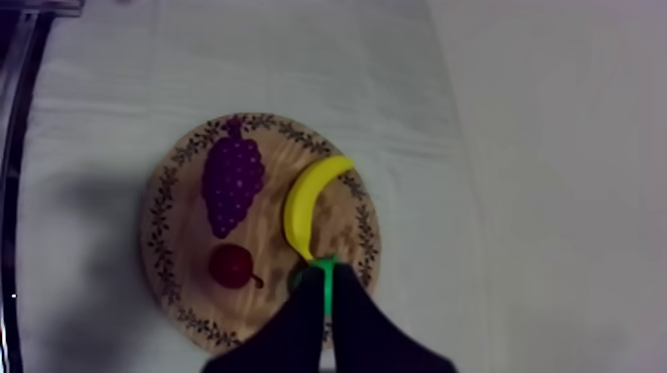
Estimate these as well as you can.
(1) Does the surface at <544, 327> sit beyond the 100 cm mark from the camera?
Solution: No.
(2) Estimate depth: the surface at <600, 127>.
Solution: 52.0 cm.
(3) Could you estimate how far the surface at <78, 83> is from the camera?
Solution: 37.4 cm.
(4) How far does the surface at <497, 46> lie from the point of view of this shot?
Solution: 68.1 cm.
